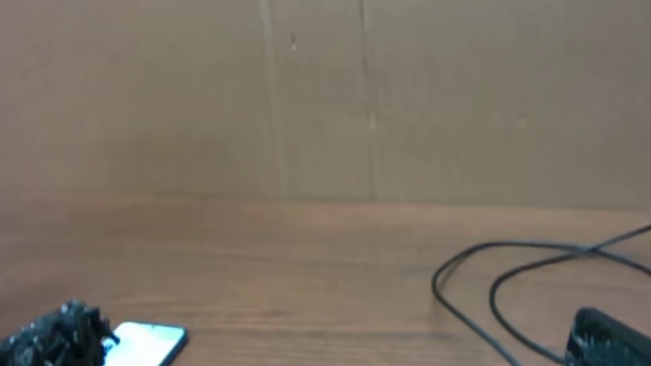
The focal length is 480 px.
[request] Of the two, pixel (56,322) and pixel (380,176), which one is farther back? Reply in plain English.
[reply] Pixel (380,176) is further.
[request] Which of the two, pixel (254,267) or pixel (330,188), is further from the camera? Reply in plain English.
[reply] Pixel (330,188) is further.
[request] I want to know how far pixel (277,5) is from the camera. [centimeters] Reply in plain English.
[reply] About 61.9 centimetres.
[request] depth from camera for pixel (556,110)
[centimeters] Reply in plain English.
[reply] That's 55.1 centimetres.
